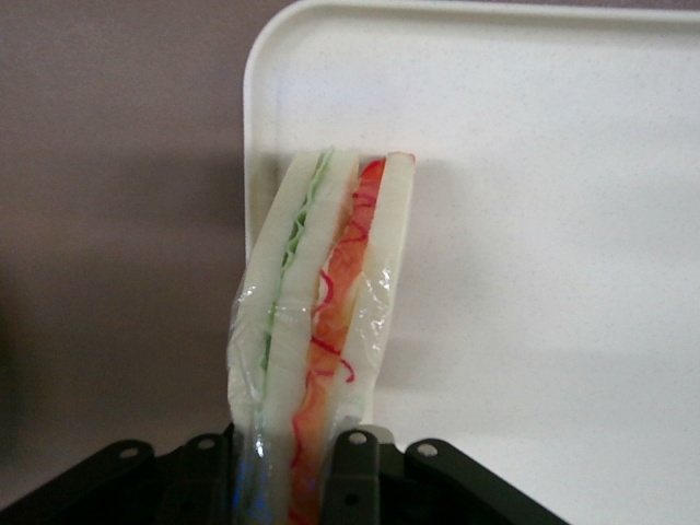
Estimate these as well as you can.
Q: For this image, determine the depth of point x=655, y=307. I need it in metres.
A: 0.189 metres
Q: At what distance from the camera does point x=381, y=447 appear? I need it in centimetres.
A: 11.8 centimetres
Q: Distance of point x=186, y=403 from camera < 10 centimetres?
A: No
